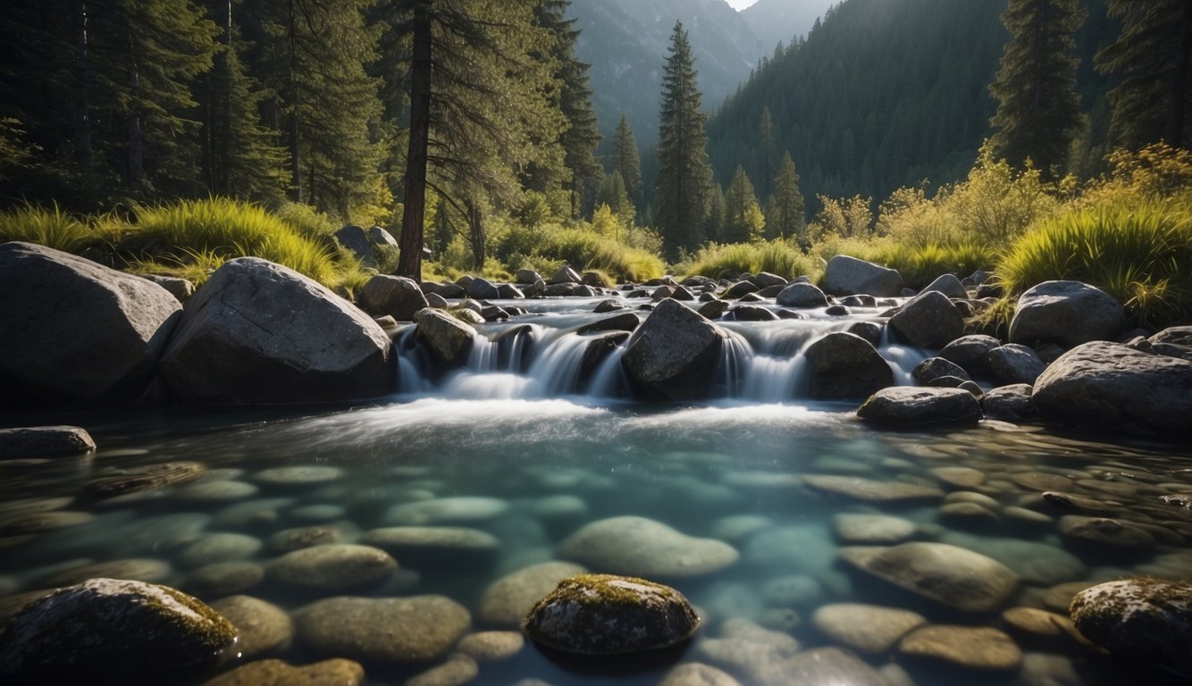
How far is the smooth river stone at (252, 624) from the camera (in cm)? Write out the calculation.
Opposite edges: (211, 604), (291, 642)
Actual span ≈ 34.0 cm
Span in pixels = √((291 - 211)² + (642 - 604)²) = 89 px
Focal length ≈ 550 px
Distance from the camera = focal length · actual span / span in pixels = 550 · 34.0 / 89 = 210.1 cm
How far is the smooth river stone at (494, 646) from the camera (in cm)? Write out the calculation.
Opposite edges: (456, 646), (523, 646)
Actual span ≈ 24.9 cm
Span in pixels = 523 - 456 = 67 px
Distance from the camera = focal length · actual span / span in pixels = 550 · 24.9 / 67 = 204.4 cm
